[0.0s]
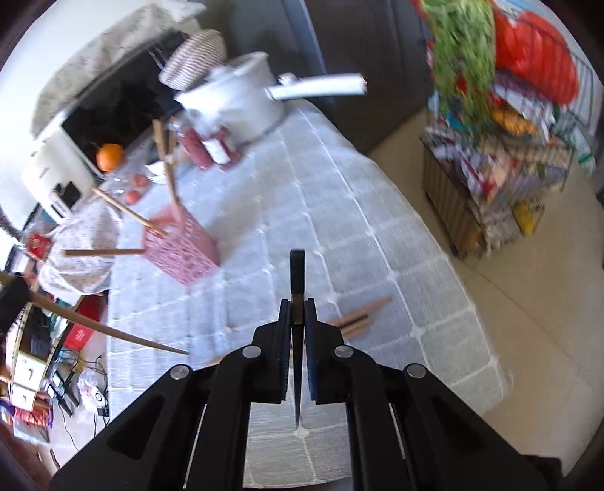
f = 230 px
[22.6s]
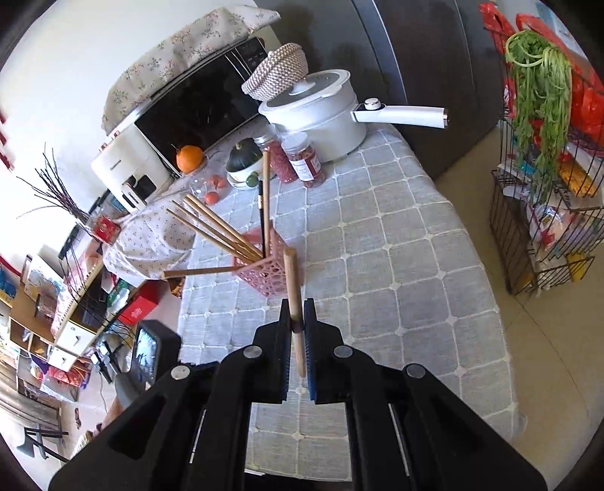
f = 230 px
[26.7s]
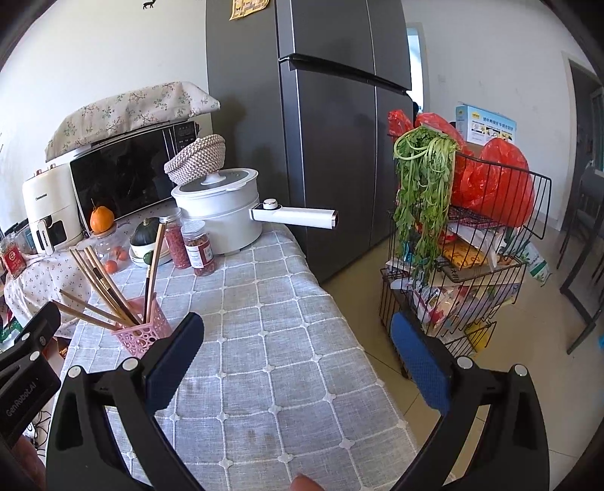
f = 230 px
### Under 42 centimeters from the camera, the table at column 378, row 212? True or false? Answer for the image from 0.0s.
True

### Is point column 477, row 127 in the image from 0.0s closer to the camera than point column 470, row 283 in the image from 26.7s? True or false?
True

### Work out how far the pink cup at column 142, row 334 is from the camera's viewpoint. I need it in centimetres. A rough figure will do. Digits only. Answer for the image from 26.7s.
26

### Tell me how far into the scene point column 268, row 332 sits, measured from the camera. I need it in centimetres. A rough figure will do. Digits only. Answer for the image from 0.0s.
9

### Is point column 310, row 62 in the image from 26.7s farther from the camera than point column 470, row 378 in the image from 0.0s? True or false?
True

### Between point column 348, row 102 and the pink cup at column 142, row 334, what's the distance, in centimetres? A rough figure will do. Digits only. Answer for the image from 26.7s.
82

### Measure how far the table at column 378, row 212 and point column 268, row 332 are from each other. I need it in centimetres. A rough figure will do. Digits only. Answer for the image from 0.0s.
26

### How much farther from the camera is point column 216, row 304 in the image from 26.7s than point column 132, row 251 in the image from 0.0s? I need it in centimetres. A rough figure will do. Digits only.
20

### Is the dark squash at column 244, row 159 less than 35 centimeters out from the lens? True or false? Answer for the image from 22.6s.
False

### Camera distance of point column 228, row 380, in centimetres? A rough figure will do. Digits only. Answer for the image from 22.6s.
6

